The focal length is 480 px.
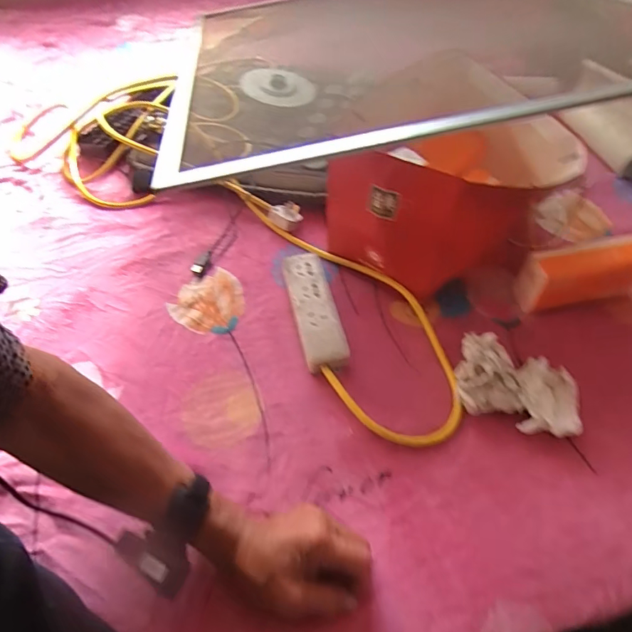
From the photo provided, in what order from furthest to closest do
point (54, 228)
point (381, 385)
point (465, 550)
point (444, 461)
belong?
point (54, 228), point (381, 385), point (444, 461), point (465, 550)

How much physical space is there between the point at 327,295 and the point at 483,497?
12.49 inches

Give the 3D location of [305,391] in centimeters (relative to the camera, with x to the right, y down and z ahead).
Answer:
(-1.3, 9.5, 60.2)

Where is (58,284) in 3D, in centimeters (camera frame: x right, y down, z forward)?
(-38.6, -4.7, 72.0)

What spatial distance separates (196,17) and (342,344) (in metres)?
1.19

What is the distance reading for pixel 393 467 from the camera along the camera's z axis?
21.18 inches

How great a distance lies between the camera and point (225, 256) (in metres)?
0.75

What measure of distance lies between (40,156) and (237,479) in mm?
749

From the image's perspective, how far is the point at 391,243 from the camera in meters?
0.65

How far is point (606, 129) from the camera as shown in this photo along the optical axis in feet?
2.83

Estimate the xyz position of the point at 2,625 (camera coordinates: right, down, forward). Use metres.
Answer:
(-0.252, 0.248, 0.386)

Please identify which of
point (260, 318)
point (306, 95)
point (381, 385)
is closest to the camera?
point (381, 385)

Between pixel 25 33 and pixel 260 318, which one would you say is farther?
pixel 25 33

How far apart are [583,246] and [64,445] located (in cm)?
65.5

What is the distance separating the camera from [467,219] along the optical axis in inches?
22.11

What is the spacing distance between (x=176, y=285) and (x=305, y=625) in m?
0.48

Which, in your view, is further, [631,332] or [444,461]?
[631,332]

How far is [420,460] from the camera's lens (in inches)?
21.37

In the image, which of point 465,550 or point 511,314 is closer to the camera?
point 465,550

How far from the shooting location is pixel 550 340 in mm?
657

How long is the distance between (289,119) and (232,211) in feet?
0.87

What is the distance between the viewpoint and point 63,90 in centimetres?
132.3

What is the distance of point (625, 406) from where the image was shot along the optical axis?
58.9 centimetres
